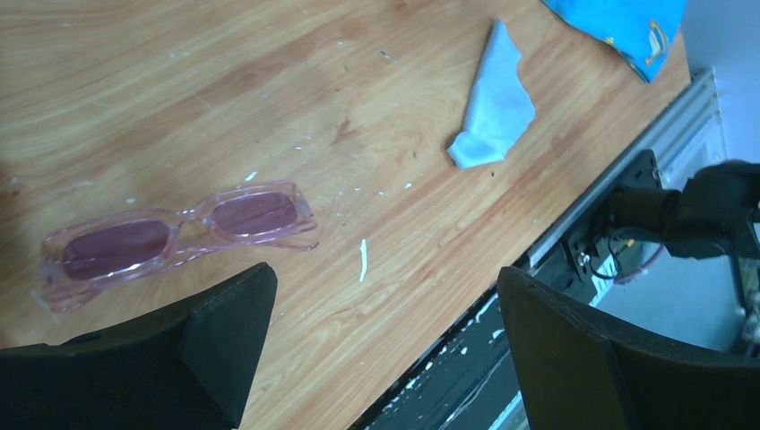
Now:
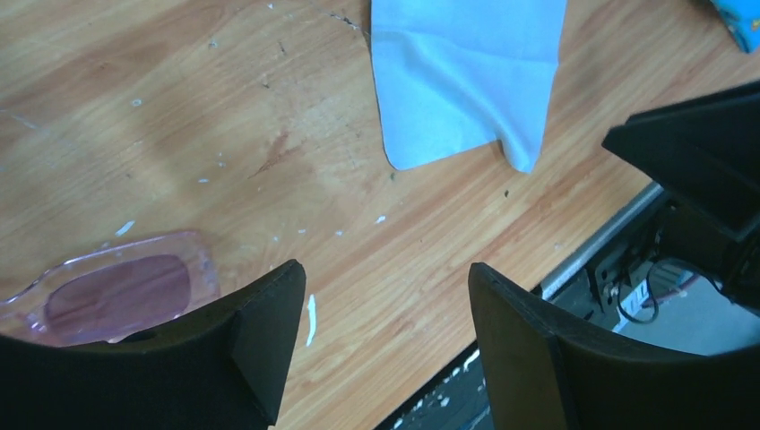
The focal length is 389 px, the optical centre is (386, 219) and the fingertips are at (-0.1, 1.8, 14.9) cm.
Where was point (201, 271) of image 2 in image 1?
[300, 204]
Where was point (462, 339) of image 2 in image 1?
[472, 292]
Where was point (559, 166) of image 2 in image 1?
[528, 156]
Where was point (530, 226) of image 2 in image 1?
[513, 201]
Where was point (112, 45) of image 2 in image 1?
[255, 62]
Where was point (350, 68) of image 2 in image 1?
[385, 81]
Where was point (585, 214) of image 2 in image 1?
[553, 196]
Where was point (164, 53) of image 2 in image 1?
[282, 67]
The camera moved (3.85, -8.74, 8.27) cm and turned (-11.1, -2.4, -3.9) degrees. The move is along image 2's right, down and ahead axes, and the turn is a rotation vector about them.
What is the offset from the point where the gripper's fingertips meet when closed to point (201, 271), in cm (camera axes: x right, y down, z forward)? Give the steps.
In image 1: (300, 204)
Lens distortion: small
Without the rotation = (300, 204) rotated by (11.1, 2.4, 3.9) degrees = (319, 122)
Shift in y = 122 - 271 = -149 px
Pixels from centre = 122 - 219 = -97 px
Depth = (focal length * move down - pixels from centre * move ahead) / shift = (389 * (-8.74) - (-97) * 8.27) / (-149) = (-3399.86 - (-802.19)) / (-149) = -2597.67 / (-149) = 17.4 cm
Right of the camera = (x - centre x) * depth / focal length = (201 - 386) * 17.4 / 389 = -8.3 cm
Down from the camera = (y - centre y) * depth / focal length = (271 - 219) * 17.4 / 389 = 2.3 cm
From the fingertips = (right, down, depth) - fingertips = (-8.3, 2.3, 17.4) - (-0.1, 1.8, 14.9) = (-8.2, 0.5, 2.5) cm
Between the fingers? no
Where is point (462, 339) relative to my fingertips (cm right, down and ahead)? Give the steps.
In image 1: (472, 292)
Lens distortion: small
Without the rotation = (472, 292) rotated by (11.1, 2.4, 3.9) degrees = (485, 222)
Shift in y = 222 - 339 = -117 px
Pixels from centre = 222 - 219 = 3 px
Depth = (focal length * move down - pixels from centre * move ahead) / shift = (389 * (-8.74) - 3 * 8.27) / (-117) = (-3399.86 - 24.81) / (-117) = -3424.67 / (-117) = 29.3 cm
Right of the camera = (x - centre x) * depth / focal length = (462 - 386) * 29.3 / 389 = 5.7 cm
Down from the camera = (y - centre y) * depth / focal length = (339 - 219) * 29.3 / 389 = 9.0 cm
From the fingertips = (right, down, depth) - fingertips = (5.7, 9.0, 29.3) - (-0.1, 1.8, 14.9) = (5.8, 7.2, 14.4) cm
Between the fingers? no
